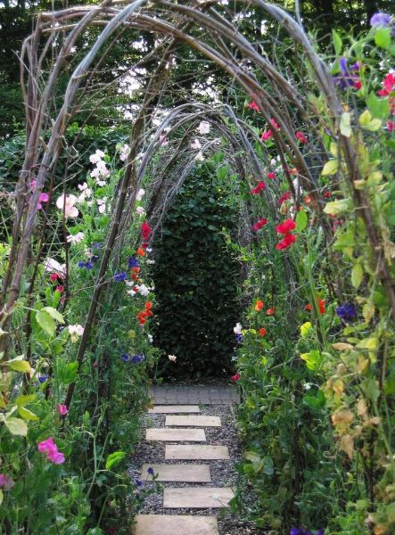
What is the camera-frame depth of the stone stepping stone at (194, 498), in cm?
367.2
